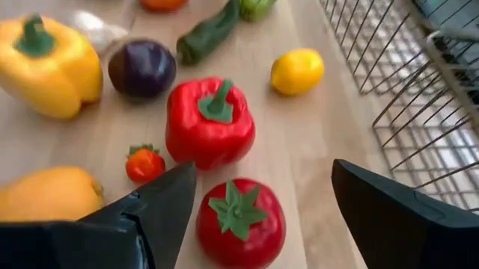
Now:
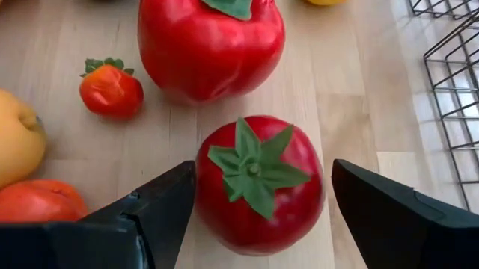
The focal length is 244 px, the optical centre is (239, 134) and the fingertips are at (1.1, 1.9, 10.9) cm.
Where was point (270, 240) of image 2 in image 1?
[248, 261]
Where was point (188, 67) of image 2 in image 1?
[195, 152]
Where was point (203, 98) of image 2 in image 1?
[205, 168]
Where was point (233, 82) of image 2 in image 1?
[224, 158]
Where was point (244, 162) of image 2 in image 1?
[231, 208]
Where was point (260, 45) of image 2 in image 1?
[238, 135]
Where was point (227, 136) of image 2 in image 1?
[220, 191]
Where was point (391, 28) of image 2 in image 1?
[345, 105]
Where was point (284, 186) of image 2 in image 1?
[255, 222]
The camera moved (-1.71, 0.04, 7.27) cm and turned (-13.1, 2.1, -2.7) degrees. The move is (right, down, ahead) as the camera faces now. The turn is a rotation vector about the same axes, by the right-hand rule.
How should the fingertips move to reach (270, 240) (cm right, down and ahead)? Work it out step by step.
Match in image 1: (248, 261)
Lens distortion: small
Corrected for the turn = (248, 261) rotated by (13.1, -2.1, 2.7) degrees = (234, 197)
Disparity in y = 197 - 240 = -43 px
Pixels from centre = 197 - 134 = 63 px
Depth = (focal length * move down - pixels from centre * move ahead) / disparity = (244 * 0.04 - 63 * 7.27) / (-43) = (9.76 - 458.01) / (-43) = -448.25 / (-43) = 10.4 cm
Right of the camera = (x - centre x) * depth / focal length = (270 - 239) * 10.4 / 244 = 1.3 cm
Down from the camera = (y - centre y) * depth / focal length = (240 - 134) * 10.4 / 244 = 4.5 cm
Offset = (right, down, depth) - fingertips = (1.3, 4.5, 10.4) - (1.1, 1.9, 10.9) = (0.2, 2.6, -0.5) cm
If I closed now, would that point be between the fingertips? no
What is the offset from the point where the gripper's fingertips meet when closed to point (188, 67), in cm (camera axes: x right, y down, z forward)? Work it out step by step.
Match in image 1: (195, 152)
Lens distortion: small
Corrected for the turn = (195, 152) rotated by (13.1, -2.1, 2.7) degrees = (186, 93)
Disparity in y = 93 - 67 = 26 px
Pixels from centre = 93 - 134 = -41 px
Depth = (focal length * move down - pixels from centre * move ahead) / disparity = (244 * 0.04 - (-41) * 7.27) / 26 = (9.76 - (-298.07)) / 26 = 307.83 / 26 = 11.8 cm
Right of the camera = (x - centre x) * depth / focal length = (188 - 239) * 11.8 / 244 = -2.5 cm
Down from the camera = (y - centre y) * depth / focal length = (67 - 134) * 11.8 / 244 = -3.2 cm
Offset = (right, down, depth) - fingertips = (-2.5, -3.2, 11.8) - (1.1, 1.9, 10.9) = (-3.6, -5.1, 0.9) cm
If I closed now, would that point be between the fingertips? no
